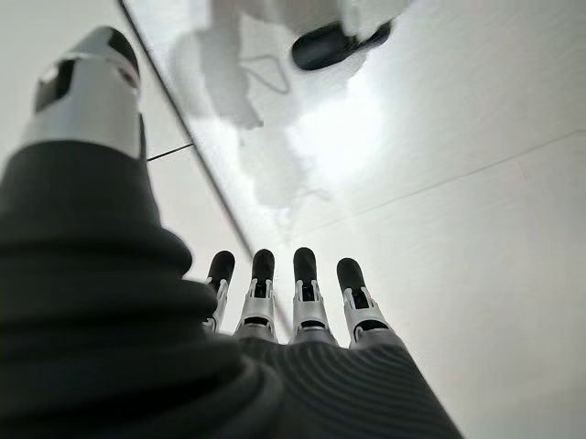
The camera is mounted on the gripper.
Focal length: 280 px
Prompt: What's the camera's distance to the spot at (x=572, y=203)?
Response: Approx. 61.8 cm

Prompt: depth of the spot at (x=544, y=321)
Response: Approx. 70.1 cm

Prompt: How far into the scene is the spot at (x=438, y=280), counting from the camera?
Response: Approx. 69.2 cm

